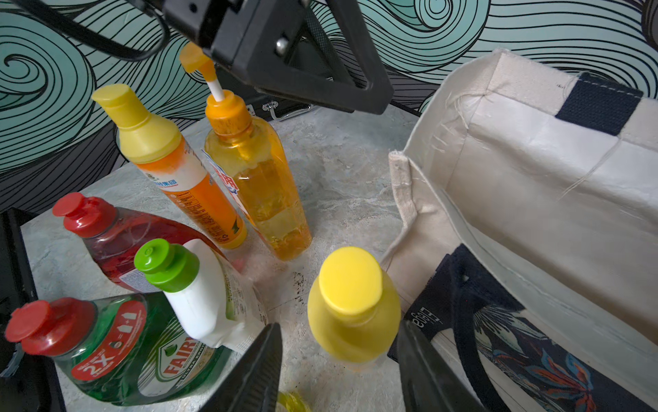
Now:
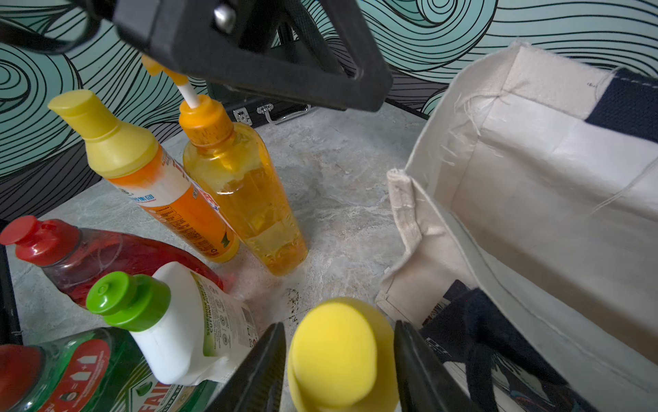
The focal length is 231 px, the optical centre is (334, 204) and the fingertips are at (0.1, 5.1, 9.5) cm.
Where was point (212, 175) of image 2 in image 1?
[230, 163]
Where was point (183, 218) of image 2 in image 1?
[200, 203]
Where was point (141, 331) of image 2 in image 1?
[175, 292]
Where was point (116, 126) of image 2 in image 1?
[147, 117]
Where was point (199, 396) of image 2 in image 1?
[214, 365]
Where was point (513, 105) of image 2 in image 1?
[496, 102]
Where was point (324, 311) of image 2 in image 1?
[342, 251]
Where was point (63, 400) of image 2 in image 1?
[112, 347]
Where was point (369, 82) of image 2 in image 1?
[377, 92]
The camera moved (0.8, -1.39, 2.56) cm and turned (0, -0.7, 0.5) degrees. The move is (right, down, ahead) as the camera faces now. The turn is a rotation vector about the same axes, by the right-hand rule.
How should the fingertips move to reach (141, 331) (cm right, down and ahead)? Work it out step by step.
In image 1: (175, 292)
Lens distortion: small
With the camera's turn undone = (175, 292) rotated by (0, 0.7, -0.5) degrees = (180, 293)
Shift in x = 180 − 141 = 39 px
Pixels from centre = 180 − 334 = -154 px
Depth = (focal length × move right − pixels from centre × move ahead) / shift = (231 × 0.8 − (-154) × 2.56) / 39 = (184.8 − (-394.24)) / 39 = 579.04 / 39 = 14.8 cm
Right of the camera ≈ -12.5 cm
Down from the camera ≈ 7.6 cm
Offset = (right, down, depth) − fingertips = (-12.5, 7.6, 14.8) − (0.1, 5.1, 9.5) = (-12.6, 2.5, 5.3) cm
Between the fingers? no
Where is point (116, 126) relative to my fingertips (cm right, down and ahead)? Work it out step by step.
In image 1: (147, 117)
Lens distortion: small
With the camera's turn undone = (147, 117) rotated by (0, 0.7, -0.5) degrees = (151, 119)
Shift in x = 151 − 116 = 35 px
Pixels from centre = 151 − 334 = -183 px
Depth = (focal length × move right − pixels from centre × move ahead) / shift = (231 × 0.8 − (-183) × 2.56) / 35 = (184.8 − (-468.48)) / 35 = 653.28 / 35 = 18.7 cm
Right of the camera ≈ -17.8 cm
Down from the camera ≈ -5.9 cm
Offset = (right, down, depth) − fingertips = (-17.8, -5.9, 18.7) − (0.1, 5.1, 9.5) = (-17.9, -11.0, 9.2) cm
Between the fingers? no
